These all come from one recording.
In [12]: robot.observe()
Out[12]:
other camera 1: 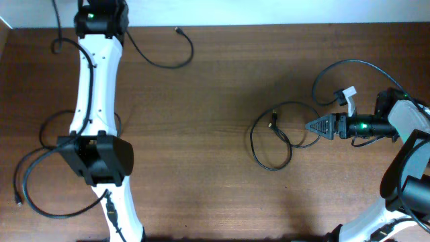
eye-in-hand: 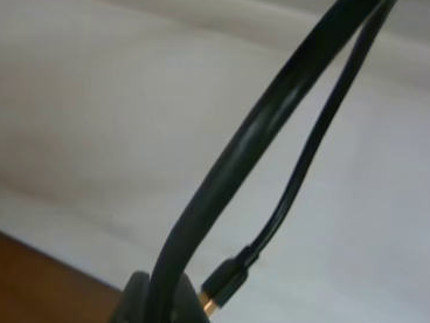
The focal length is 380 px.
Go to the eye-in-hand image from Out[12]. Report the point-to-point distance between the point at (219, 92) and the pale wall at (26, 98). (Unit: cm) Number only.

17.2

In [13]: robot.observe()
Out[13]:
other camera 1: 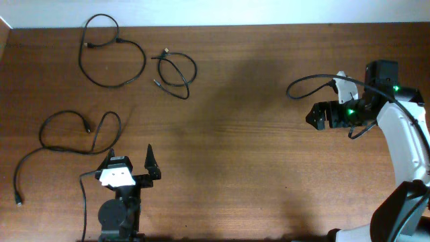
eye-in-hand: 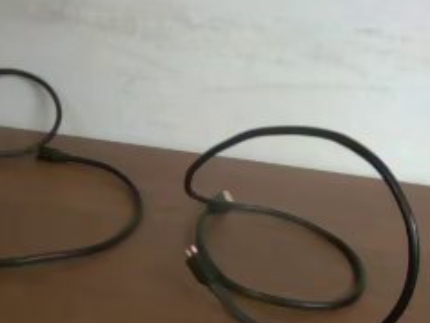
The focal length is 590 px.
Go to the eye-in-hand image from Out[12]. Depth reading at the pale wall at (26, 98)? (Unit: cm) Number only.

30.0

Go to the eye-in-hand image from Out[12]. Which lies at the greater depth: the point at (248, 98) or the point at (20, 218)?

point at (20, 218)

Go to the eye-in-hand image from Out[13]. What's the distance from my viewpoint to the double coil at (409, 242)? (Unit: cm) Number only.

52.0

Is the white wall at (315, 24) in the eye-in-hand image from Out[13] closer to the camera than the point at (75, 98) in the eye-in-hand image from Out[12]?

no

